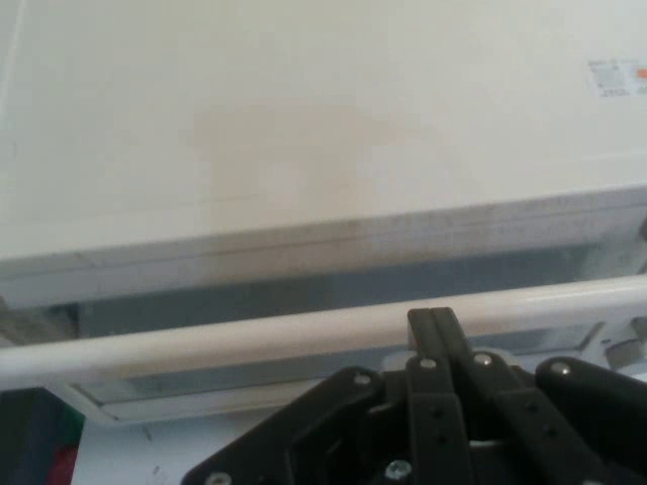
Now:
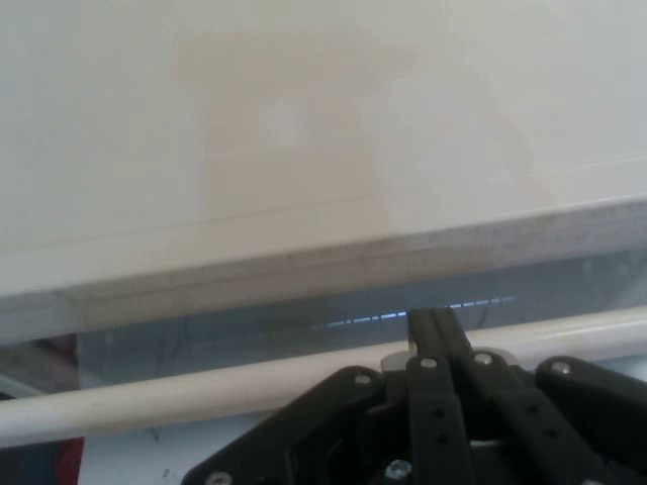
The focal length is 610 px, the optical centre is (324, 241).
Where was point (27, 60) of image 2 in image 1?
[65, 71]
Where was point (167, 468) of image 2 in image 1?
[157, 465]
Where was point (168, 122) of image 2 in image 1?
[179, 124]
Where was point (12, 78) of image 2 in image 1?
[51, 85]
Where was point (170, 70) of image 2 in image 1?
[184, 83]
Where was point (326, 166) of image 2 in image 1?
[309, 162]
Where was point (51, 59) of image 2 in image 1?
[84, 71]
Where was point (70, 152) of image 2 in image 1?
[96, 144]
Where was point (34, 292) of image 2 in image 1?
[59, 254]
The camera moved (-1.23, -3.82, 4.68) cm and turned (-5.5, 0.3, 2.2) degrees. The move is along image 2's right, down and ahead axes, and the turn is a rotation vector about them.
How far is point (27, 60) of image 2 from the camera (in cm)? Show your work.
Match in image 1: (65, 71)
Lens distortion: small
With the camera's turn undone = (65, 71) rotated by (5.5, -0.3, -2.2) degrees = (45, 16)
Disparity in y = 16 - 60 = -44 px
Pixels from centre = 16 - 241 = -225 px
Depth = (focal length * move down - pixels from centre * move ahead) / disparity = (610 * (-3.82) - (-225) * 4.68) / (-44) = (-2330.2 - (-1053)) / (-44) = -1277.2 / (-44) = 29.0 cm
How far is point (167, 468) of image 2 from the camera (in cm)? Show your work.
Match in image 1: (157, 465)
Lens distortion: small
With the camera's turn undone = (157, 465) rotated by (5.5, -0.3, -2.2) degrees = (166, 407)
Disparity in y = 407 - 468 = -61 px
Pixels from centre = 407 - 241 = 166 px
Depth = (focal length * move down - pixels from centre * move ahead) / disparity = (610 * (-3.82) - 166 * 4.68) / (-61) = (-2330.2 - 776.88) / (-61) = -3107.08 / (-61) = 50.9 cm
